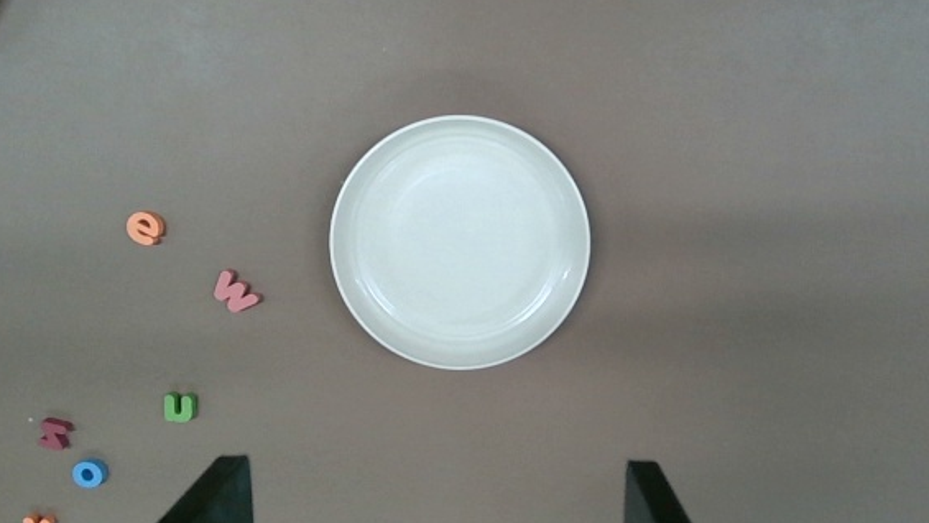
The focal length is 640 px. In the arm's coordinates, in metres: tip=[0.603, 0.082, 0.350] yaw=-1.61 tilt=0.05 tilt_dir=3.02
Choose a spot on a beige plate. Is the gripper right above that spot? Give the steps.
Beige plate: at (457, 240)
Spot straight below the gripper: (469, 244)
Error right in the picture: about -0.009 m
Error up in the picture: about 0.003 m
Picture right, in the arm's axes = (cos(yaw), sin(yaw)) = (cos(-1.61), sin(-1.61)) = (-0.039, -0.999)
Picture up, in the arm's axes = (-sin(yaw), cos(yaw)) = (0.999, -0.039)
Move = error right * picture right + error up * picture up = -0.009 * (-0.039, -0.999) + 0.003 * (0.999, -0.039) = (0.003, 0.009) m
Goal = tip + move = (0.603, 0.082) + (0.003, 0.009) = (0.606, 0.091) m
Length of the move = sqrt(0.003^2 + 0.009^2) = 0.009 m
Lined up (within 0.02 m)? 0.009 < 0.02, so yes
